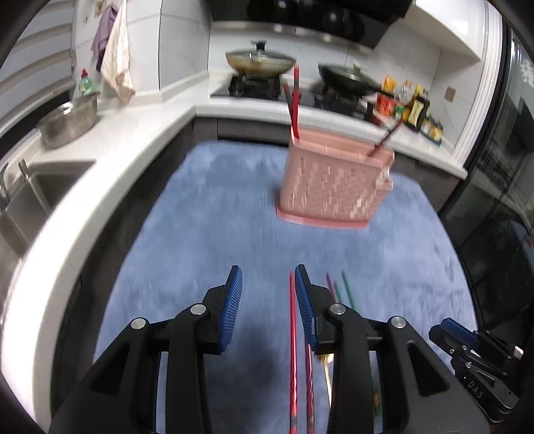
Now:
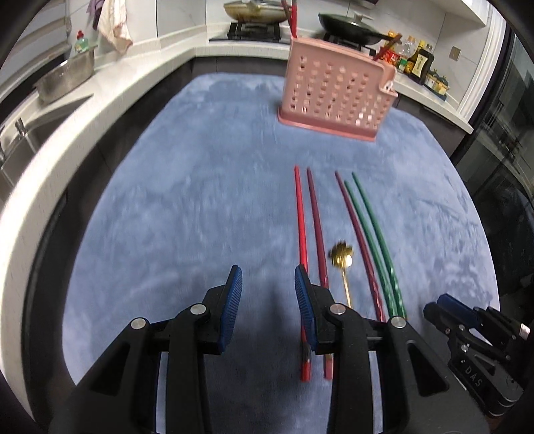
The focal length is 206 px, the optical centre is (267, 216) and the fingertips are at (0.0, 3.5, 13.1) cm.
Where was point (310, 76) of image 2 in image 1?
[309, 176]
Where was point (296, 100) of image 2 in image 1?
[294, 198]
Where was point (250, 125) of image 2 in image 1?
[250, 221]
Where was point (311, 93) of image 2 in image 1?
[309, 192]
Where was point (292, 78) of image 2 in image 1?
[292, 178]
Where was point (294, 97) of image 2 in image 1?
[292, 195]
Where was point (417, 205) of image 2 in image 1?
[400, 292]
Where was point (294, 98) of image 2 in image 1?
[292, 196]
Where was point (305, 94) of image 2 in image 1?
[304, 192]
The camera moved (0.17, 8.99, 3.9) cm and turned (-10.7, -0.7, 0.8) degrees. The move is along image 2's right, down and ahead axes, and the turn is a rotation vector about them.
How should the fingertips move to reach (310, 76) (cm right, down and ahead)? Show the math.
Same point in image 1: (309, 176)
Lens distortion: too large to triangulate
Depth by eye ≈ 24.1 cm
Right of the camera ≈ 6.2 cm
Down from the camera ≈ -20.1 cm
Offset = (right, down, depth) - fingertips = (6.2, -20.1, 24.1) - (0.0, 3.5, 13.1) = (6.2, -23.6, 11.0) cm
Is that point where the fingertips would close? no
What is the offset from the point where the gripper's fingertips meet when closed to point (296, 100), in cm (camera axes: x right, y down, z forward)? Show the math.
Same point in image 1: (294, 198)
Lens distortion: too large to triangulate
Depth by eye ≈ 28.2 cm
Right of the camera ≈ 4.5 cm
Down from the camera ≈ -18.1 cm
Offset = (right, down, depth) - fingertips = (4.5, -18.1, 28.2) - (0.0, 3.5, 13.1) = (4.5, -21.6, 15.1) cm
Is that point where the fingertips would close? no
